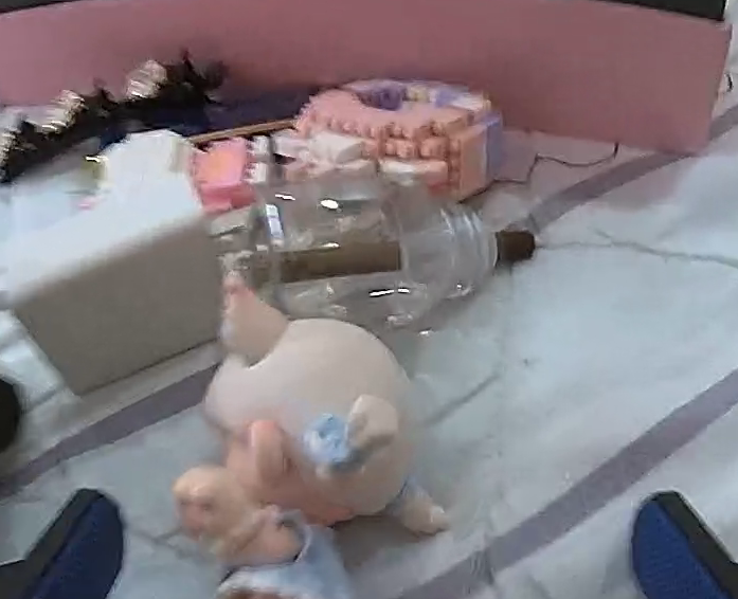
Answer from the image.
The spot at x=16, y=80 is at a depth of 9.1 in.
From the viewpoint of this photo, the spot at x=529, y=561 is 4.5 in away.
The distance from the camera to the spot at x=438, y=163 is 5.8 in.
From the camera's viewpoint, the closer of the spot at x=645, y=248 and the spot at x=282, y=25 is the spot at x=645, y=248.
